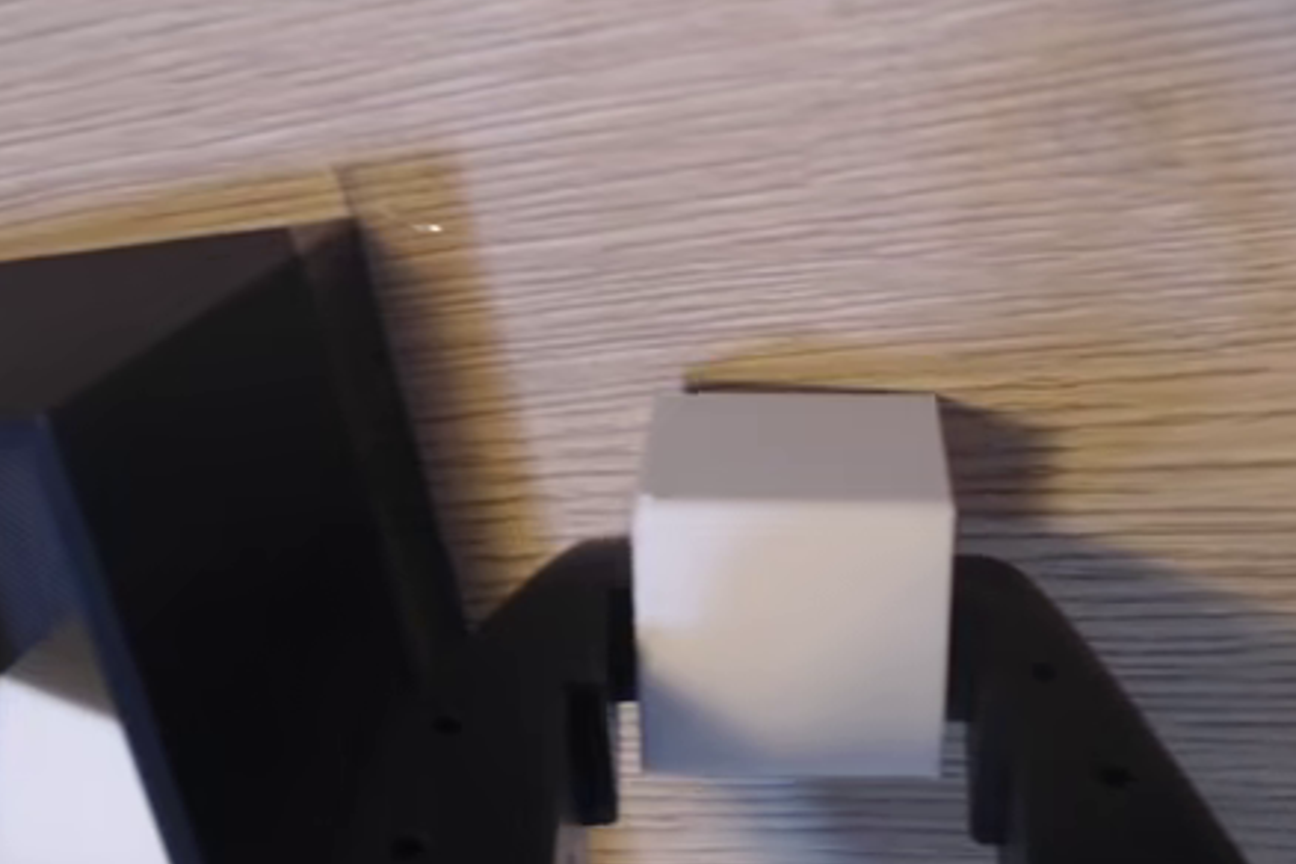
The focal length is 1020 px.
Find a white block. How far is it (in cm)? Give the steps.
Pixel: (797, 581)
Endpoints: (631, 585), (951, 585)
Size in the image = 951 - 631 = 320 px
Physical size: about 3.6 cm
Distance = focal length * physical size / size in the image = 1020 * 3.6 / 320 = 11.5 cm
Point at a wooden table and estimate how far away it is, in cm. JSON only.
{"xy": [1182, 110], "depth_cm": 12.5}
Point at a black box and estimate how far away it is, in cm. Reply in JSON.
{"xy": [205, 377], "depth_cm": 12.4}
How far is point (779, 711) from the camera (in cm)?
11.9
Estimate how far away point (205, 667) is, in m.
0.121
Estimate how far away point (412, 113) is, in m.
0.144
